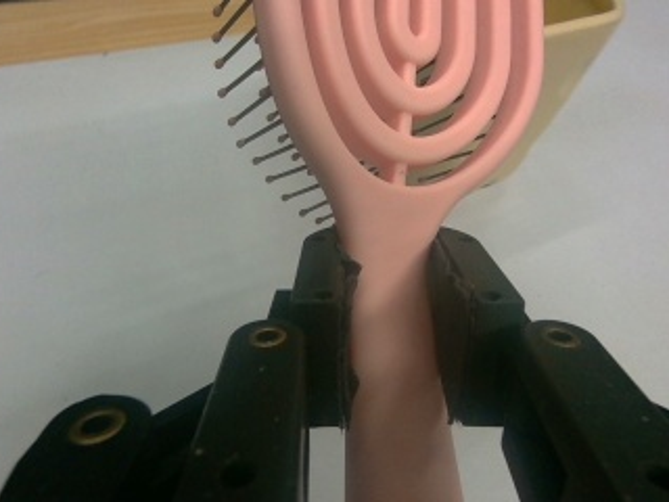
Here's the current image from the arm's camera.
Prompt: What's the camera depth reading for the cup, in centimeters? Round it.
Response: 21

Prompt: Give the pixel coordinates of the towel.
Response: Not in this picture

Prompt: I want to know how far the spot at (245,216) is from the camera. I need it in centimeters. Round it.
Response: 24

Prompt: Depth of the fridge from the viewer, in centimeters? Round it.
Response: Not in this picture

